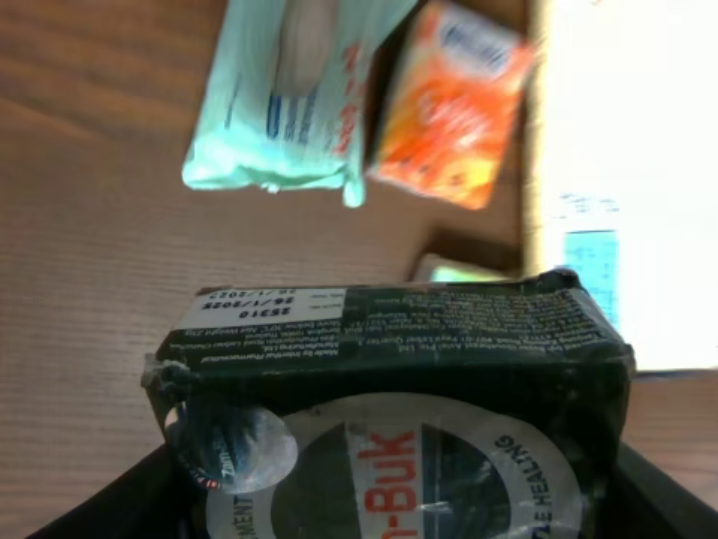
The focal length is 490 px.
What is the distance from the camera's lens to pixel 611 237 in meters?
0.22

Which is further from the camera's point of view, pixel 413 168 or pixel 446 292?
pixel 413 168

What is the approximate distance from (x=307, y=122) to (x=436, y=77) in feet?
0.18

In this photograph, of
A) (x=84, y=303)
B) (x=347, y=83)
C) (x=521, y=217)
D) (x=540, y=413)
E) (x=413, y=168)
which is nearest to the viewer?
(x=540, y=413)

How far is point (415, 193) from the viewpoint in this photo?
0.774 feet

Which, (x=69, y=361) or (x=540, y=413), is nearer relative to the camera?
(x=540, y=413)

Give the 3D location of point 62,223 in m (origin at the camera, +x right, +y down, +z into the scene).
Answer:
(-0.126, -0.019, 0.212)

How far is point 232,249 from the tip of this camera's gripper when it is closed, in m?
0.15

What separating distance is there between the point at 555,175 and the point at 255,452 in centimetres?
19.2

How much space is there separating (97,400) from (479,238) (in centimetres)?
20.0

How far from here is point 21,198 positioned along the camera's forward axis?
0.681ft

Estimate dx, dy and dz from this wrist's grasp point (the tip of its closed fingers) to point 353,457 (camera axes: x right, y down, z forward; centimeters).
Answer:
(-0.5, -0.8, -2.9)

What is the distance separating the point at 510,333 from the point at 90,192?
0.20m

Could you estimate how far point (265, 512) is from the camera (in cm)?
7.0

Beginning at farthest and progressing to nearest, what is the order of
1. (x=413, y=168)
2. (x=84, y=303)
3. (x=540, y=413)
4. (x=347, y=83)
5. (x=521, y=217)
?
1. (x=521, y=217)
2. (x=84, y=303)
3. (x=413, y=168)
4. (x=347, y=83)
5. (x=540, y=413)

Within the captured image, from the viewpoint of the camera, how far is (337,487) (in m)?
0.07

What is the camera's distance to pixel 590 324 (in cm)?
6.7

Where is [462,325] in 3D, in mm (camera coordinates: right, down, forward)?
(15, 8, 68)

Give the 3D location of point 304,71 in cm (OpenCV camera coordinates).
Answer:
(-2.0, -7.3, 17.9)

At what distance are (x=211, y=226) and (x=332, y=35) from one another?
0.325 ft

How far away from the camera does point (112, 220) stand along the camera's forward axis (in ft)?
0.71

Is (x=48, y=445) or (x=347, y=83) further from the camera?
(x=48, y=445)

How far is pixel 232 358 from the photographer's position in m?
0.07

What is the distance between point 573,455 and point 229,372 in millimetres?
48

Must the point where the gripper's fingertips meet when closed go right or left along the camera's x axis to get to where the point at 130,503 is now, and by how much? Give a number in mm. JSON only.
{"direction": "left", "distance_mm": 35}

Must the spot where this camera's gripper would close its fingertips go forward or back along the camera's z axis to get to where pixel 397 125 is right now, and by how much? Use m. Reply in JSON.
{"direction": "forward", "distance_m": 0.102}

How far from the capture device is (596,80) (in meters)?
0.20
